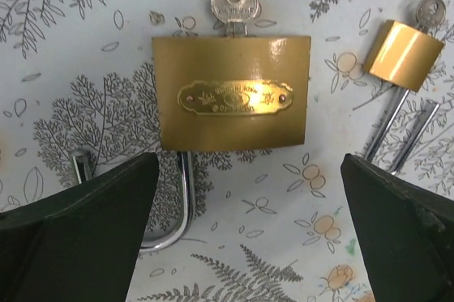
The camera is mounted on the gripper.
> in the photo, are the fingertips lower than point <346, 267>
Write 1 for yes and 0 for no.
0
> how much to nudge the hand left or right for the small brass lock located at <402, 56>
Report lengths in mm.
70 mm right
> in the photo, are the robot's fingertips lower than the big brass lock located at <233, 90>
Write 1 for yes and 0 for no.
1
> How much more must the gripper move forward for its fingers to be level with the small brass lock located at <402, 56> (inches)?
approximately 1.4 in
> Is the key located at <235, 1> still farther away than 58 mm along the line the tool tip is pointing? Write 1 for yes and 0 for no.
0
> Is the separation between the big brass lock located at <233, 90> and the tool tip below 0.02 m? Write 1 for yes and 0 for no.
0
